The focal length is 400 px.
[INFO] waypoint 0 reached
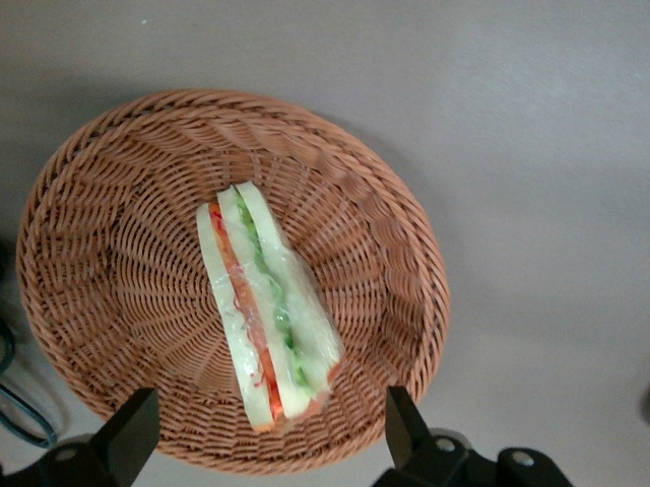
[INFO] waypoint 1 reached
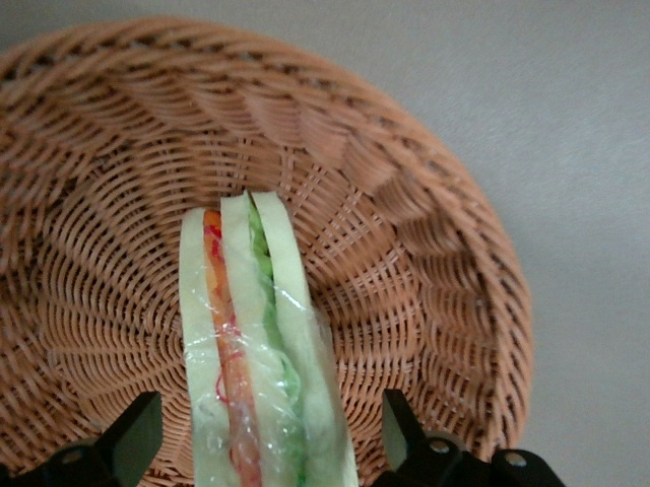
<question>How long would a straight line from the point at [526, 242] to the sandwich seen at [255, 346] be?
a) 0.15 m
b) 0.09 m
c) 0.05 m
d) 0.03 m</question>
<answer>a</answer>
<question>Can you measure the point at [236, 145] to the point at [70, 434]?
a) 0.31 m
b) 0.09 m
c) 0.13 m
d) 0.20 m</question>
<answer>d</answer>
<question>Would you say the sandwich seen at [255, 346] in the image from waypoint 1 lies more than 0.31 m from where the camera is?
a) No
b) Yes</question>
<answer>a</answer>
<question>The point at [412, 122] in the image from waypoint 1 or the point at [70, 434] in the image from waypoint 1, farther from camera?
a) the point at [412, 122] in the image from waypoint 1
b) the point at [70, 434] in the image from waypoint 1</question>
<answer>b</answer>
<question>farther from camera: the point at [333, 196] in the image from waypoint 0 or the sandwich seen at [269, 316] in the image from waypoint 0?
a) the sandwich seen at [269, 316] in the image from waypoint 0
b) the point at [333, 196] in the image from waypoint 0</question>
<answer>b</answer>
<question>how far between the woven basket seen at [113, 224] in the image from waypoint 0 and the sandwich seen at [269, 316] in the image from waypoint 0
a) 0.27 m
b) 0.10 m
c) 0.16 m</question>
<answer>c</answer>
